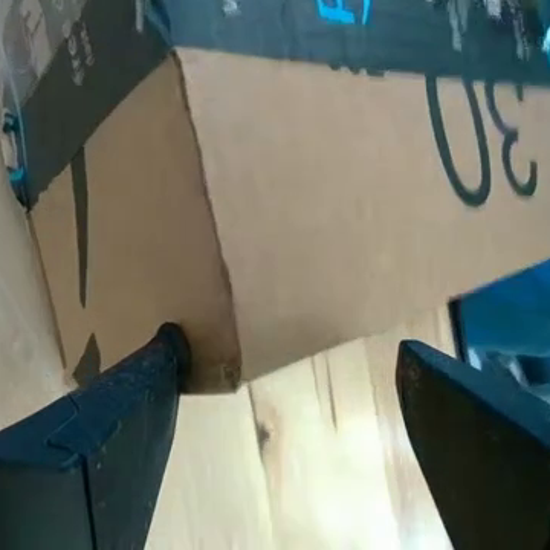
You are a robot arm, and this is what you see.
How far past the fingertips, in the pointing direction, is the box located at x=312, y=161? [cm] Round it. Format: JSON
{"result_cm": 2}
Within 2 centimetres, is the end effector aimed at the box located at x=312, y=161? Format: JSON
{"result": false}
